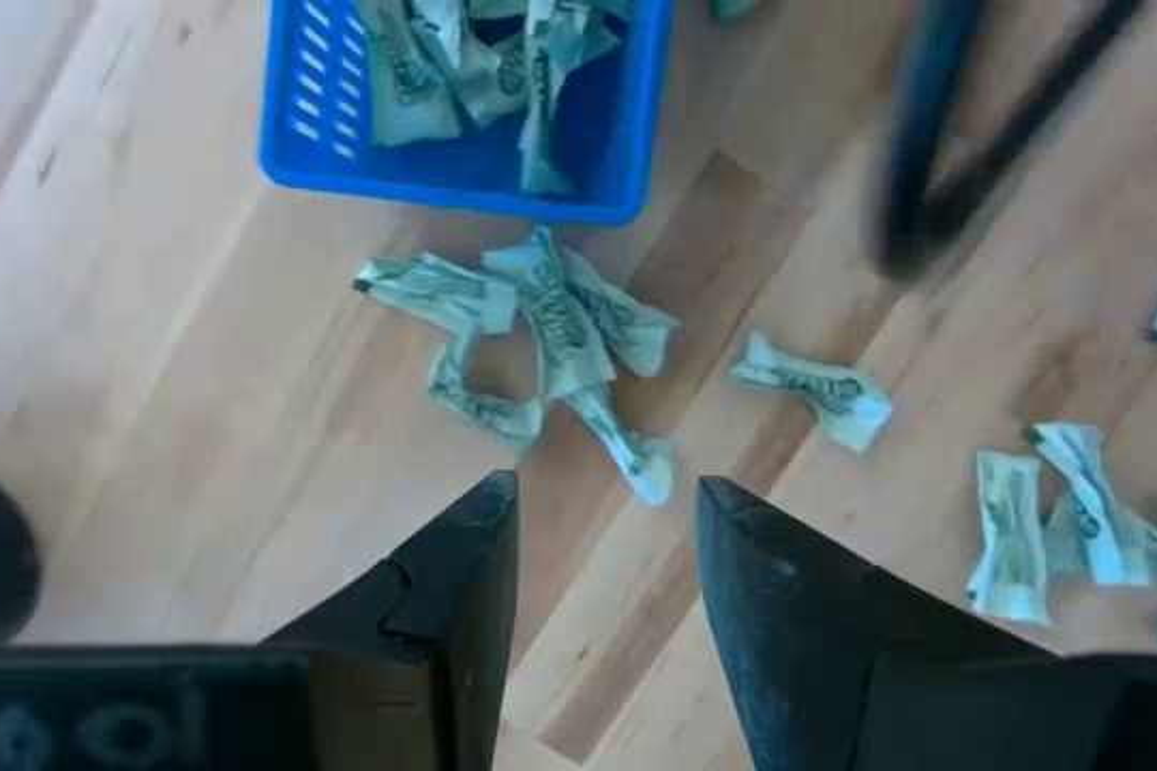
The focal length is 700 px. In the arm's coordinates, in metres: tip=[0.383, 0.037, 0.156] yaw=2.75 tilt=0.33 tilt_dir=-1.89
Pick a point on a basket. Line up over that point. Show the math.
Basket: at (463, 148)
Where the gripper would land: (593, 435)
Error right in the image ≈ -0.048 m
Error up in the image ≈ 0.105 m
Image right, in the arm's axes = (cos(yaw), sin(yaw)) = (cos(2.75), sin(2.75)) = (-0.924, 0.382)
Image up, in the arm's axes = (-sin(yaw), cos(yaw)) = (-0.382, -0.924)
Move = error right × image right + error up × image up = -0.048 × (-0.924, 0.382) + 0.105 × (-0.382, -0.924) = (0.004, -0.115) m
New position = tip + move = (0.383, 0.037) + (0.004, -0.115) = (0.387, -0.078) m
Distance to move = √(0.004² + (-0.115)²) = 0.115 m
Already lined up (within 0.02 m)? 0.115 ≥ 0.02, so no
